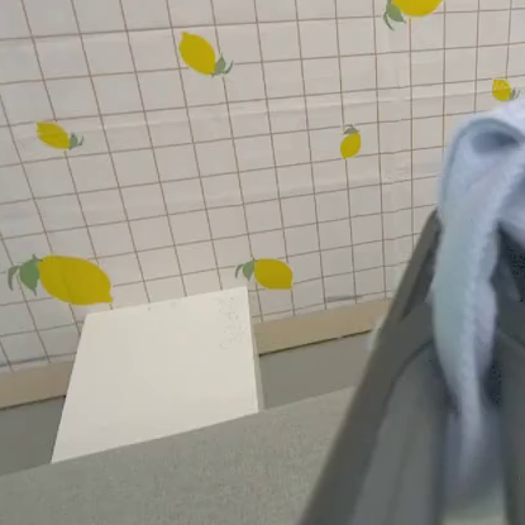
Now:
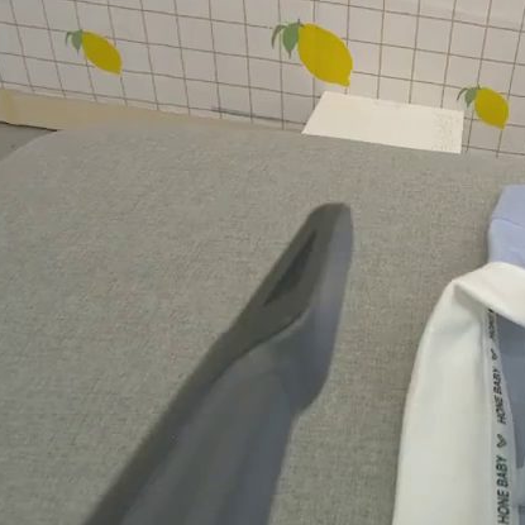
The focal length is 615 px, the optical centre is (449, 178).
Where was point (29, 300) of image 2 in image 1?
out of view
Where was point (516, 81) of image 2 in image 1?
[290, 243]
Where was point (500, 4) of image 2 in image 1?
[250, 181]
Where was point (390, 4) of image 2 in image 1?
[133, 212]
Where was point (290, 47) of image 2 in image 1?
[32, 284]
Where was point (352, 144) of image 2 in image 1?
[110, 477]
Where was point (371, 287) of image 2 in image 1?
out of view
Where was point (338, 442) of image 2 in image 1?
out of view
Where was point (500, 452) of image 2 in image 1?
out of view
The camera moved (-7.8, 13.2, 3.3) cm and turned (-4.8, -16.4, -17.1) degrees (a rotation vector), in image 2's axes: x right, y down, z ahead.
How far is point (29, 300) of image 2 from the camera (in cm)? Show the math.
In image 1: out of view, so can't triangulate
Estimated depth ≈ 28.8 cm
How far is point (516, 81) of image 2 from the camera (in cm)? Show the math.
In image 1: (290, 243)
Lens distortion: small
With the camera's turn undone = (290, 243) rotated by (4.8, 16.4, 17.1) degrees = (463, 168)
Disparity in y = 168 - 81 = 87 px
Pixels from centre = 168 - 178 = -10 px
Depth = (focal length × move down - pixels from centre × move ahead) / disparity = (615 × 13.2 - (-10) × 3.3) / 87 = (8118 - (-33)) / 87 = 8151 / 87 = 93.7 cm
